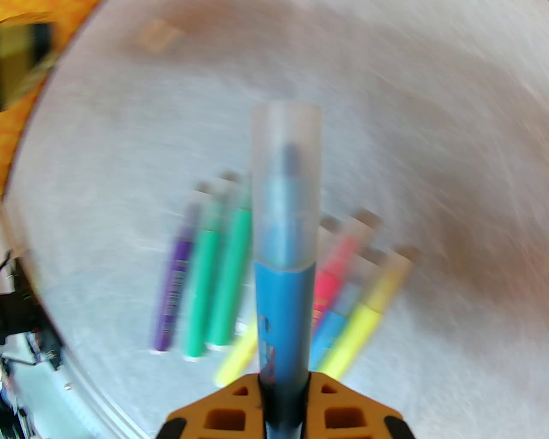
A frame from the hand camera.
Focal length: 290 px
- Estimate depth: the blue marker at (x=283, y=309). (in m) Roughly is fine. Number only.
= 0.07
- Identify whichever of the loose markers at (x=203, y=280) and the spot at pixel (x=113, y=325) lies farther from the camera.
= spot at pixel (x=113, y=325)
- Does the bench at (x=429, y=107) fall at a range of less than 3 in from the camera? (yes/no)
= no
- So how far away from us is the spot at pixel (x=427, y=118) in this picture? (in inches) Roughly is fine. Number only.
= 6
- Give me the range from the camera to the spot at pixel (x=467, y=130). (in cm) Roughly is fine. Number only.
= 15
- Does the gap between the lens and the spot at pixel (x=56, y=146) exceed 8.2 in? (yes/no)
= yes
